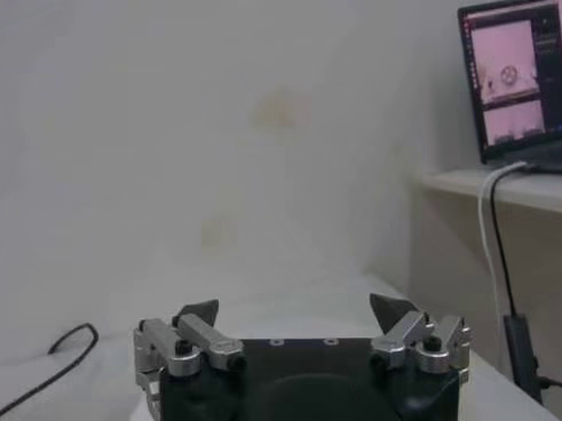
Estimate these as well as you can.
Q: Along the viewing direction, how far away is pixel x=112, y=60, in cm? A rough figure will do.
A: I'd estimate 61 cm.
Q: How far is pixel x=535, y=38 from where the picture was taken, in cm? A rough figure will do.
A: The camera is 64 cm from pixel x=535, y=38.
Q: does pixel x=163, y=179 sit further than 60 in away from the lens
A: no
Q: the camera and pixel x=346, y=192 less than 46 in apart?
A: yes
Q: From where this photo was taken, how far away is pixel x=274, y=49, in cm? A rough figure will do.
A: 65 cm, roughly.
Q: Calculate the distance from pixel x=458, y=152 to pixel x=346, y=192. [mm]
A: Approximately 235 mm.
